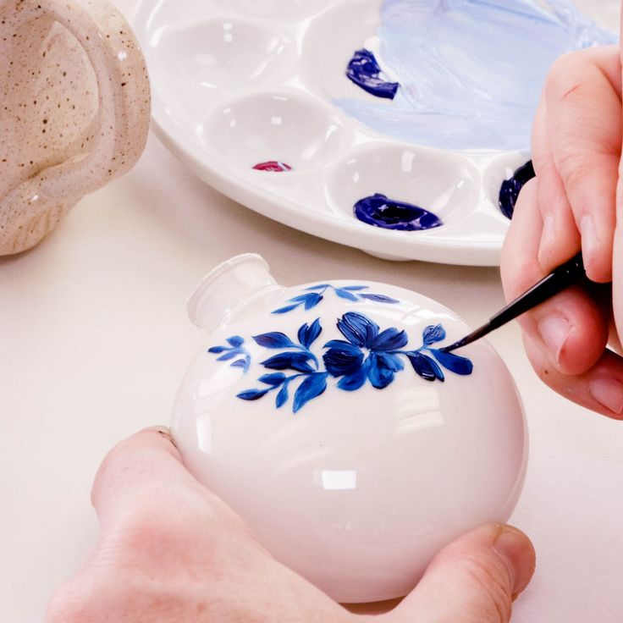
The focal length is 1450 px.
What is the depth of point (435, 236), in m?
0.386
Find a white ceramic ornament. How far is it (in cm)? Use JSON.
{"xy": [347, 424], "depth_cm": 30.1}
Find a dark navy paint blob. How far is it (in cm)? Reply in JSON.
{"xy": [394, 214], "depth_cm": 41.7}
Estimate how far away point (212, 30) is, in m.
0.483
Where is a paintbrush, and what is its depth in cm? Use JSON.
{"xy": [529, 299], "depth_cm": 30.6}
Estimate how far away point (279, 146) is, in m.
0.445
